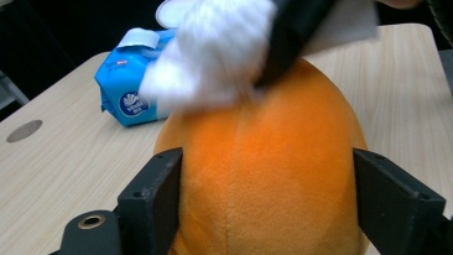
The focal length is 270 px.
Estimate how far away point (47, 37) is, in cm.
140.3
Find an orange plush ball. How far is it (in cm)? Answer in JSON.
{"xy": [265, 198], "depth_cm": 7.6}
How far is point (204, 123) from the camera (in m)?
0.085
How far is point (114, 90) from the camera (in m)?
0.288
